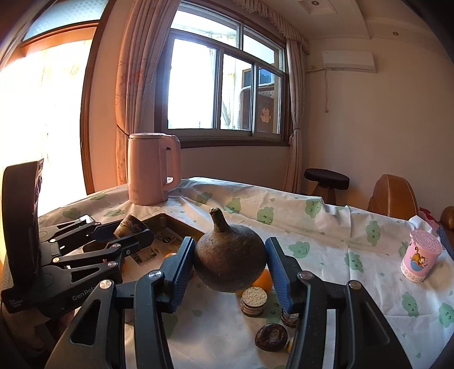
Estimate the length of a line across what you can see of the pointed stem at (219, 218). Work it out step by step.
Actual size ≈ 1.5 cm
Edges: (216, 207), (223, 232)
Size in the image = √((223 - 216)² + (232 - 207)²) = 26 px
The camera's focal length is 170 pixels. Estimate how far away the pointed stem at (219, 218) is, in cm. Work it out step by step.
Distance = focal length × actual size / size in the image = 170 × 1.5 / 26 = 9.8 cm
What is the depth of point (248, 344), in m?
0.145
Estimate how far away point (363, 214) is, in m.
0.341
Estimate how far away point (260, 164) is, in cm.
195.4
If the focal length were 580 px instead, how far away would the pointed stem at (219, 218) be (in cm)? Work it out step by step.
Distance = focal length × actual size / size in the image = 580 × 1.5 / 26 = 33.5 cm
